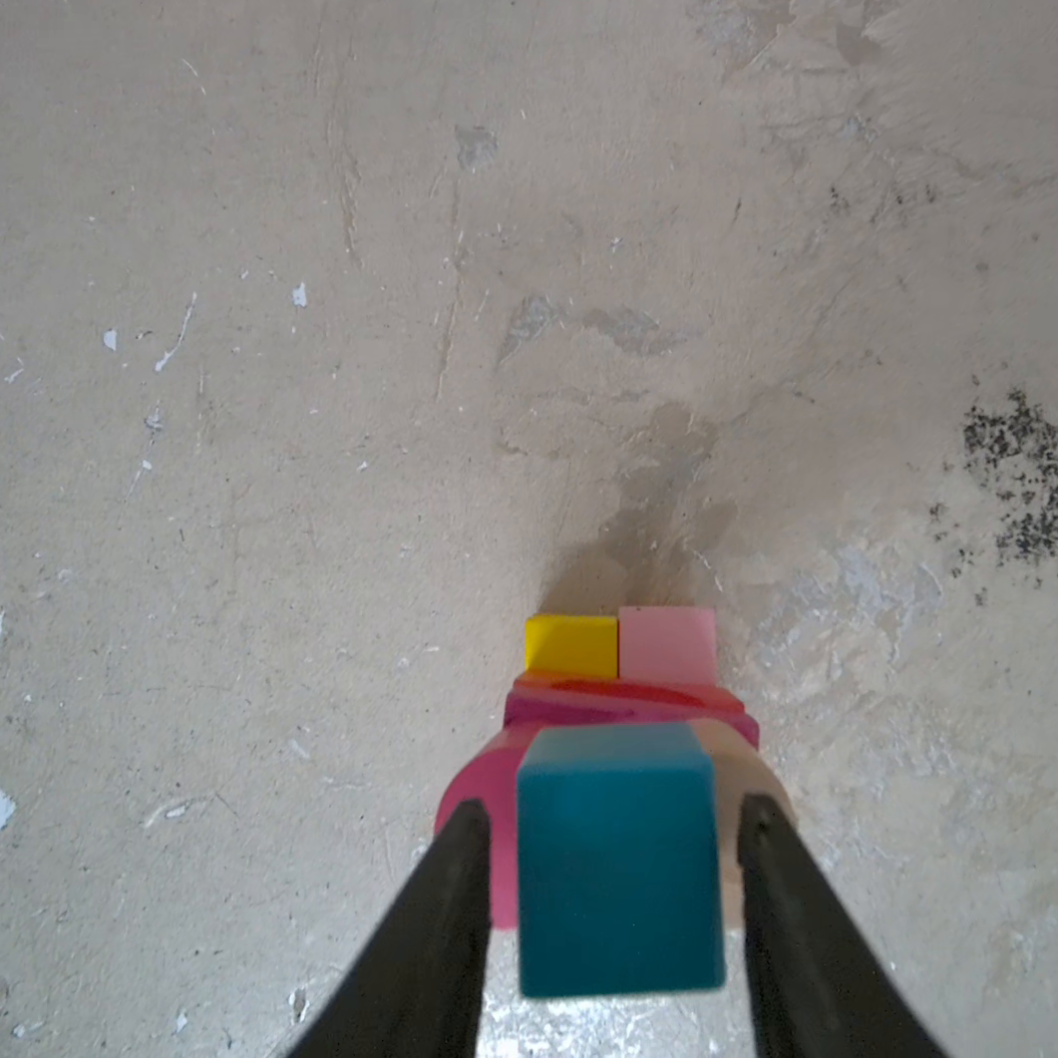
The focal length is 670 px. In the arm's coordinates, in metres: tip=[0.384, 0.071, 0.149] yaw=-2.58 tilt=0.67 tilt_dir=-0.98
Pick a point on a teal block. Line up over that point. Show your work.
Teal block: pixel (643, 773)
Going straight down, the gripper lands at: (614, 699)
Error right in the picture ≈ 0.006 m
Error up in the picture ≈ 0.009 m, ignoring height (the point only appears below the landing spot because of the viewpoint)
Picture right, in the arm's axes = (cos(yaw), sin(yaw)) = (cos(-2.58), sin(-2.58)) = (-0.846, -0.533)
Picture up, in the arm's axes = (-sin(yaw), cos(yaw)) = (0.533, -0.846)
Move = error right × picture right + error up × picture up = 0.006 × (-0.846, -0.533) + 0.009 × (0.533, -0.846) = (0.000, -0.011) m
New position = tip + move = (0.384, 0.071) + (0.000, -0.011) = (0.384, 0.060) m
Length of the move = √(0.000² + (-0.011)²) = 0.011 m
Lined up before moving (within 0.02 m)? 0.011 < 0.02, so yes
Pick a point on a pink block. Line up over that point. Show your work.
Pink block: pixel (669, 640)
Going straight down, the gripper lands at: (614, 699)
Error right in the picture ≈ 0.017 m
Error up in the picture ≈ 0.020 m
Picture right, in the arm's axes = (cos(yaw), sin(yaw)) = (cos(-2.58), sin(-2.58)) = (-0.846, -0.533)
Picture up, in the arm's axes = (-sin(yaw), cos(yaw)) = (0.533, -0.846)
Move = error right × picture right + error up × picture up = 0.017 × (-0.846, -0.533) + 0.020 × (0.533, -0.846) = (-0.004, -0.026) m
New position = tip + move = (0.384, 0.071) + (-0.004, -0.026) = (0.380, 0.045) m
Length of the move = √((-0.004)² + (-0.026)²) = 0.026 m
Lined up before moving (within 0.02 m)? 0.026 ≥ 0.02, so no
